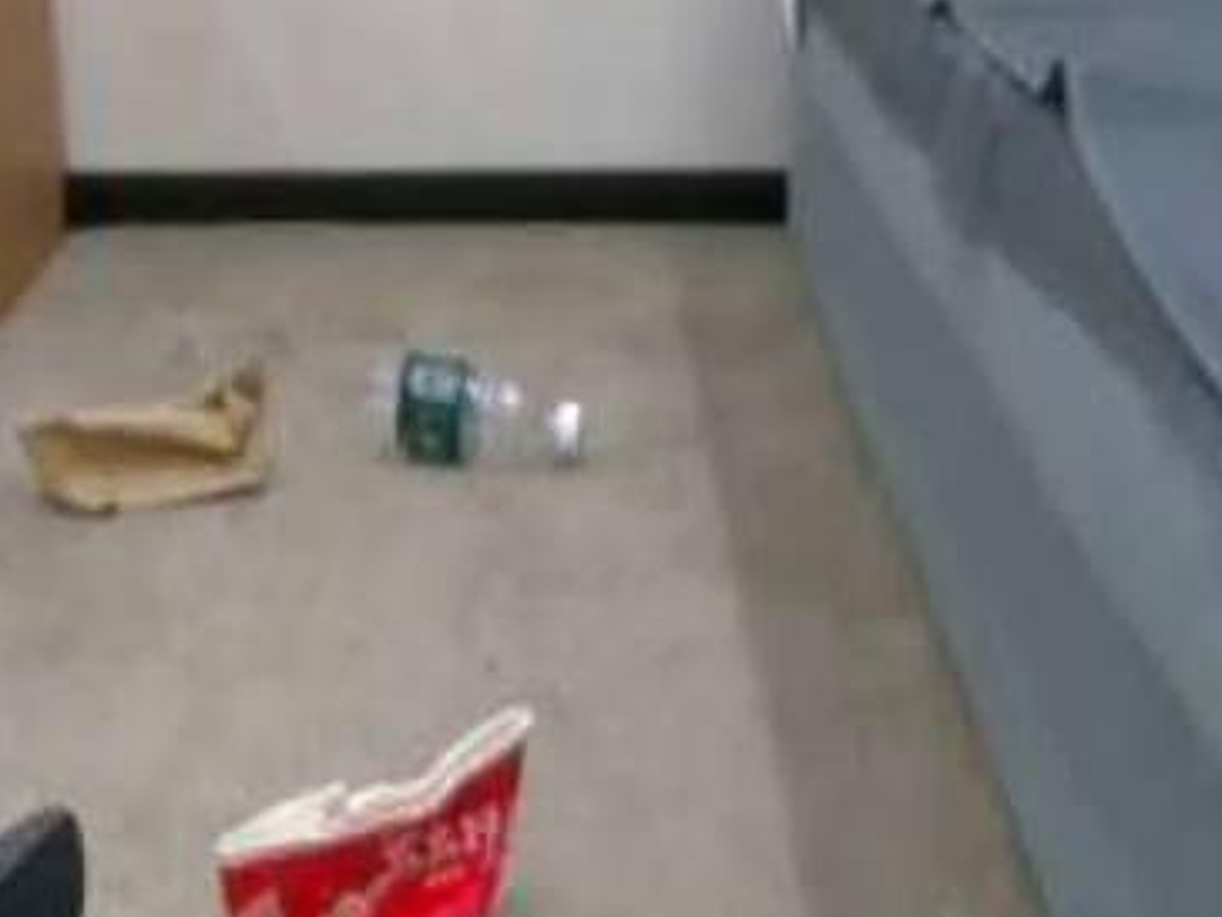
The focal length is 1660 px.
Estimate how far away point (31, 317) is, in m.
1.59
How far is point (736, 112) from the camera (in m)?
1.87
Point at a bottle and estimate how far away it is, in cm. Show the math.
Pixel: (444, 414)
Opposite edges: (374, 408), (582, 408)
Size in the image = 582 − 374 = 208 px
Physical size ≈ 16.4 cm
Depth = focal length × physical size ÷ size in the image = 1660 × 16.4 ÷ 208 = 130.9 cm
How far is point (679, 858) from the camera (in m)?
0.89
